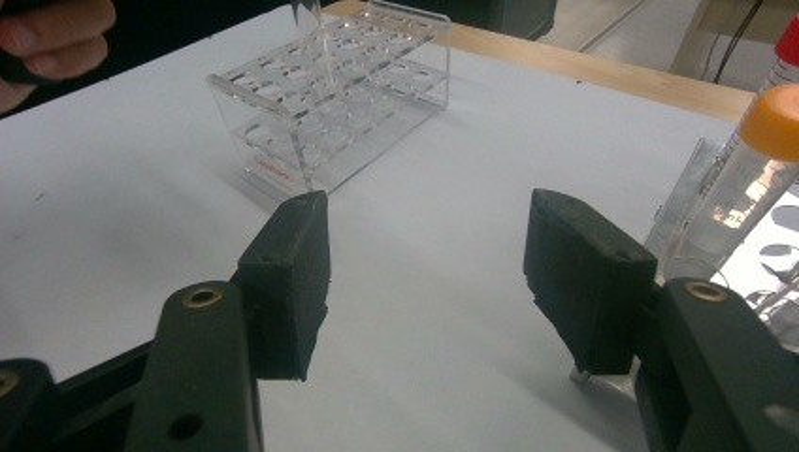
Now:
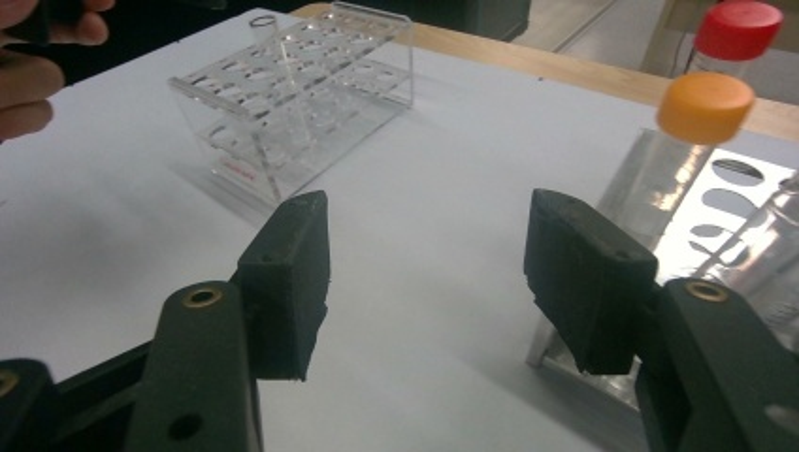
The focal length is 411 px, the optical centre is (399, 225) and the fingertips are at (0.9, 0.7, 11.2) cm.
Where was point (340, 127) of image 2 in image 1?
[375, 127]
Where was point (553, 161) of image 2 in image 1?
[592, 167]
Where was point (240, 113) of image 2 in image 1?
[279, 112]
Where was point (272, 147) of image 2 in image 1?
[308, 147]
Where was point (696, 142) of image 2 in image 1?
[781, 158]
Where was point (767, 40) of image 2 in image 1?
out of view
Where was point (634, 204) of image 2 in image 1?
[700, 220]
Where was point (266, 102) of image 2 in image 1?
[305, 101]
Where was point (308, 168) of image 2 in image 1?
[343, 169]
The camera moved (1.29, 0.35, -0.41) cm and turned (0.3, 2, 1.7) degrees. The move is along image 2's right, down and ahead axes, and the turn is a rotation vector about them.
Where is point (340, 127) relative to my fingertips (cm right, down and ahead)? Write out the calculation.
Match in image 1: (375, 127)
Lens distortion: small
Corrected for the turn = (375, 127) rotated by (-0.3, -2, -1.7) degrees = (358, 130)
Parallax in x = 358 - 340 = 18 px
Pixels from centre = 358 - 399 = -41 px
Depth = (focal length * move right - pixels from centre * move ahead) / parallax = (411 * 1.29 - (-41) * (-0.41)) / 18 = (530.19 - 16.81) / 18 = 513.38 / 18 = 28.5 cm
Right of the camera = (x - centre x) * depth / focal length = (340 - 399) * 28.5 / 411 = -4.1 cm
Down from the camera = (y - centre y) * depth / focal length = (127 - 225) * 28.5 / 411 = -6.8 cm
From the fingertips = (right, down, depth) - fingertips = (-4.1, -6.8, 28.5) - (0.9, 0.7, 11.2) = (-5.0, -7.5, 17.3) cm
Is that point where the fingertips would close? no
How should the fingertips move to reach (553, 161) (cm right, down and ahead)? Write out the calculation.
Match in image 1: (592, 167)
Lens distortion: small
Corrected for the turn = (592, 167) rotated by (-0.3, -2, -1.7) degrees = (573, 165)
Parallax in x = 573 - 553 = 20 px
Pixels from centre = 573 - 399 = 174 px
Depth = (focal length * move right - pixels from centre * move ahead) / parallax = (411 * 1.29 - 174 * (-0.41)) / 20 = (530.19 - (-71.34)) / 20 = 601.53 / 20 = 30.1 cm
Right of the camera = (x - centre x) * depth / focal length = (553 - 399) * 30.1 / 411 = 11.3 cm
Down from the camera = (y - centre y) * depth / focal length = (161 - 225) * 30.1 / 411 = -4.7 cm
From the fingertips = (right, down, depth) - fingertips = (11.3, -4.7, 30.1) - (0.9, 0.7, 11.2) = (10.4, -5.4, 18.9) cm
Is that point where the fingertips would close? no
